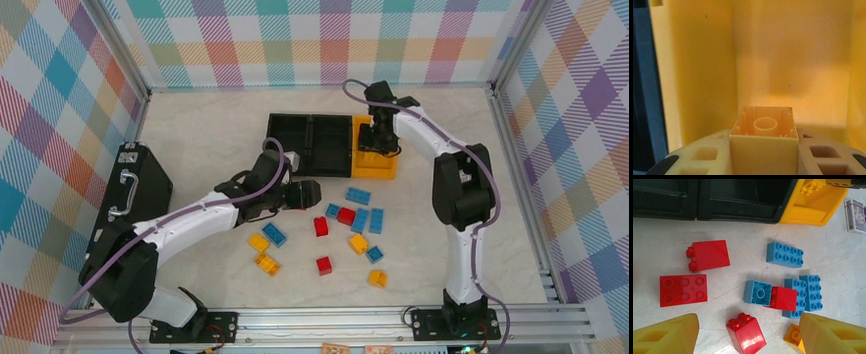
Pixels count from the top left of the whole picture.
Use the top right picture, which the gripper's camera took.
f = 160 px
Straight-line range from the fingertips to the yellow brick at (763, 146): 2.4 cm.
